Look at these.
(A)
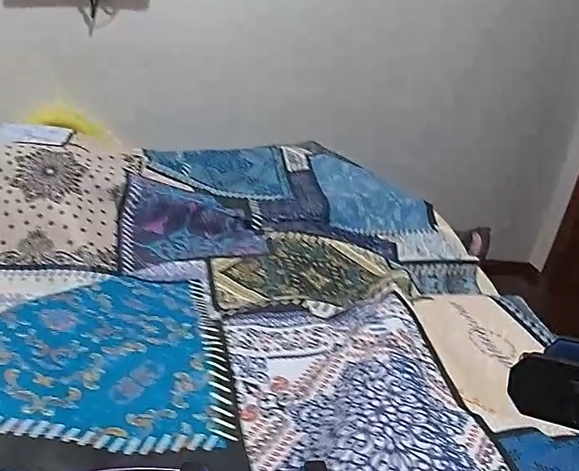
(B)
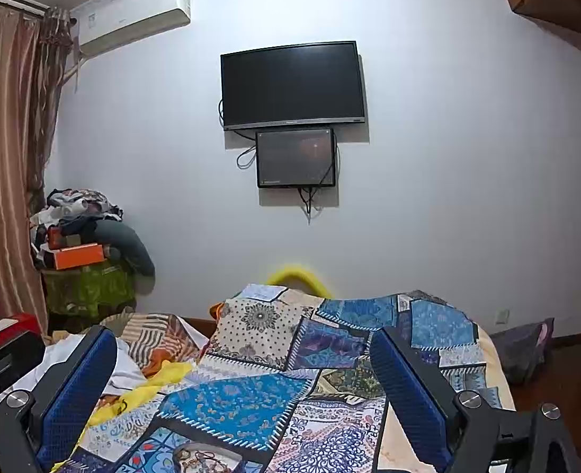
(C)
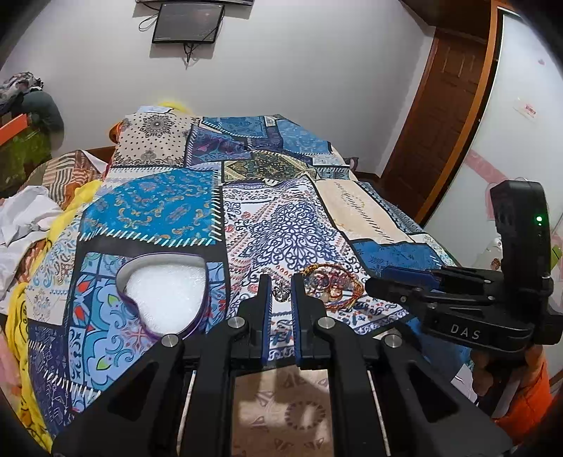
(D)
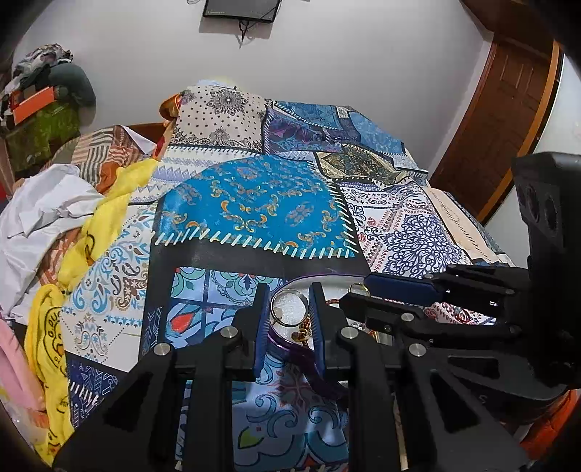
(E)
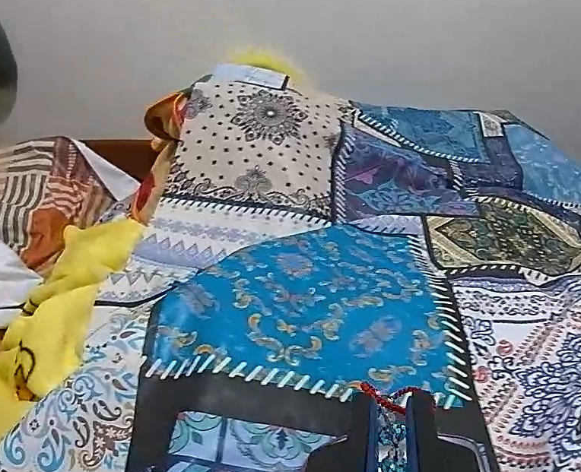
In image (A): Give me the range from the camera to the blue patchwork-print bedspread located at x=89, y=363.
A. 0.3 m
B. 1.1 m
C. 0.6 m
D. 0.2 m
A
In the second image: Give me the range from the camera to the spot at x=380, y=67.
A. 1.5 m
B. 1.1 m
A
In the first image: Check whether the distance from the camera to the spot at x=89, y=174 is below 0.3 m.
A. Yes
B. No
B
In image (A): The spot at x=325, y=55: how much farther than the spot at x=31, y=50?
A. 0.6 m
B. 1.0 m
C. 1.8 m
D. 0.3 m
D
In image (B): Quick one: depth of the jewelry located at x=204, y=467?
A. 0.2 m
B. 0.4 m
B
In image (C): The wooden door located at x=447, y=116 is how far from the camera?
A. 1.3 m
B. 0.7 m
A
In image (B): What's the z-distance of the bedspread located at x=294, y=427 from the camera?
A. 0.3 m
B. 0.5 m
B
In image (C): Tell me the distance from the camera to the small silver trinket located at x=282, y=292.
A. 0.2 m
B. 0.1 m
A
